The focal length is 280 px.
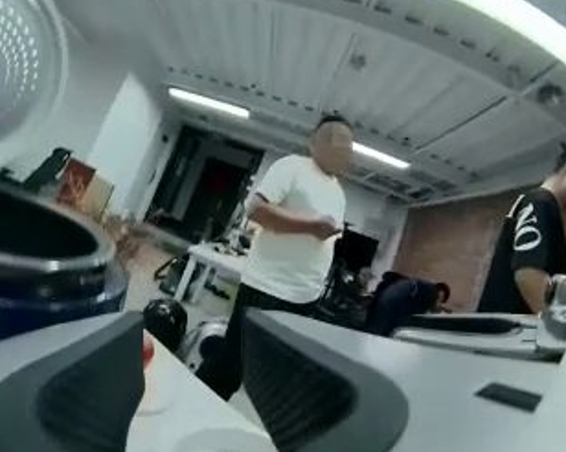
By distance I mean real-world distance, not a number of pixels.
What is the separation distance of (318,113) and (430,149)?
63.36 inches

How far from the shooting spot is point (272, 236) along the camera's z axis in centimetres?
114.5

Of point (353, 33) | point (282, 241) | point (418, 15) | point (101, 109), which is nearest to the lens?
point (282, 241)

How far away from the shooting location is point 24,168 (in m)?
2.466

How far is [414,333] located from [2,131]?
0.489 meters

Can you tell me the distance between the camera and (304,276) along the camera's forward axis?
3.817 feet

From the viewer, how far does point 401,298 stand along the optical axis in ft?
9.184

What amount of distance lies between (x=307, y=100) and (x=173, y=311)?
3016mm

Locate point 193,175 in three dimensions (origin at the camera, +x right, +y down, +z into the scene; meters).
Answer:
(-1.517, -0.866, 4.572)

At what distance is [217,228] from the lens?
245.0cm

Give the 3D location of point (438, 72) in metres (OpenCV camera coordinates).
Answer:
(1.470, -1.282, 2.253)

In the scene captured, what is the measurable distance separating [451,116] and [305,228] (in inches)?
108.32

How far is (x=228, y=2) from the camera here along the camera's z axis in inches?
77.32

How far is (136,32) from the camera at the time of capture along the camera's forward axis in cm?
257.8

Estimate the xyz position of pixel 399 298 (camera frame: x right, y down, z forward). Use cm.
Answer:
(115.9, 71.9, 282.2)

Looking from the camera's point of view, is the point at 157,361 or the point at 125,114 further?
the point at 125,114

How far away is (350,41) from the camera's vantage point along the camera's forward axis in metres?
2.191

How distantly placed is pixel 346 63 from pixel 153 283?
3.120 m

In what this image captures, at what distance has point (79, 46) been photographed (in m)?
2.579

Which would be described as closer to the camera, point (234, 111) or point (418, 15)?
point (418, 15)

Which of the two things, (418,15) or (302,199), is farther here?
(418,15)

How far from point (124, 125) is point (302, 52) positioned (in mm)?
2470

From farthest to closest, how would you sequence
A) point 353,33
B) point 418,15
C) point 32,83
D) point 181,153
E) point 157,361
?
point 181,153, point 353,33, point 418,15, point 157,361, point 32,83
